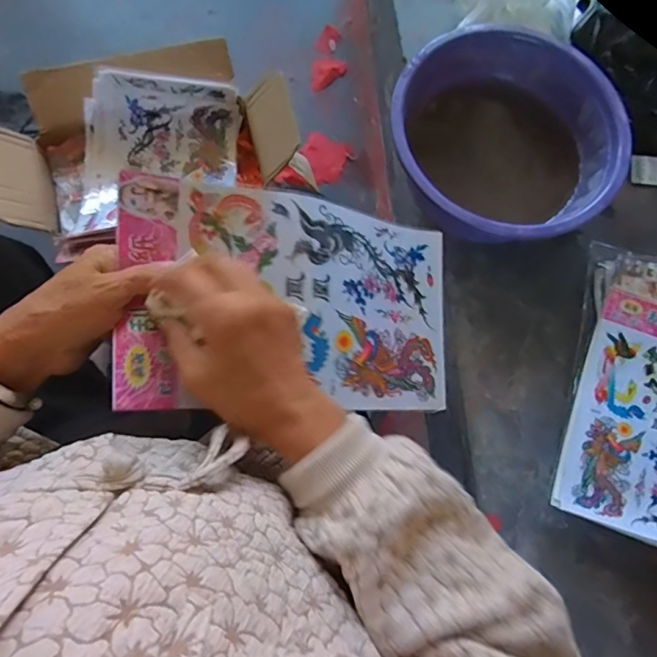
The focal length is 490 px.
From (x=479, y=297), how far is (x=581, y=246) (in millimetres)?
162

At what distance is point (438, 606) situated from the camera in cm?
25.3

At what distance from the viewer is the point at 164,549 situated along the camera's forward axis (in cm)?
19.1

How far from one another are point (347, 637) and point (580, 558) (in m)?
0.44

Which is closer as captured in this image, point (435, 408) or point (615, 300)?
point (435, 408)

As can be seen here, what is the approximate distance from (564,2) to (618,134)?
21.5 cm

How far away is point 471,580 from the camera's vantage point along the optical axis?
0.27 m

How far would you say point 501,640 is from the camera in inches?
9.79

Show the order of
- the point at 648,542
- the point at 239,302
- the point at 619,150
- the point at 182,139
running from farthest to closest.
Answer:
the point at 182,139
the point at 619,150
the point at 648,542
the point at 239,302

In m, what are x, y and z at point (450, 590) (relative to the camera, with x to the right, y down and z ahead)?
(0.066, 0.142, 0.263)

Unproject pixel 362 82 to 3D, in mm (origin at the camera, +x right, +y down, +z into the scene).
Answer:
(66, -470, 929)

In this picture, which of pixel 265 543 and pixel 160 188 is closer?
pixel 265 543

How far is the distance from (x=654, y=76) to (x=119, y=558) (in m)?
0.84

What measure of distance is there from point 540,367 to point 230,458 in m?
0.49

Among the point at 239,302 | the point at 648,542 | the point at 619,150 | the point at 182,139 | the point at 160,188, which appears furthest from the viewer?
the point at 182,139

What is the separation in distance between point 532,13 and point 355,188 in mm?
354

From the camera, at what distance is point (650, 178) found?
70.4 cm

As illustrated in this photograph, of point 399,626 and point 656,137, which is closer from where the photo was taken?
point 399,626

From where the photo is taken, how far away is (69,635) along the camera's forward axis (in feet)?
0.48

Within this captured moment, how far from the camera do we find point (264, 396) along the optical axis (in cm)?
27.5

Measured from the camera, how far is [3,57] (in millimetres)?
908

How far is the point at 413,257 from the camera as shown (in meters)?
0.44

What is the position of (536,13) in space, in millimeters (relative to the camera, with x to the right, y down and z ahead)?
(284, -430, 664)
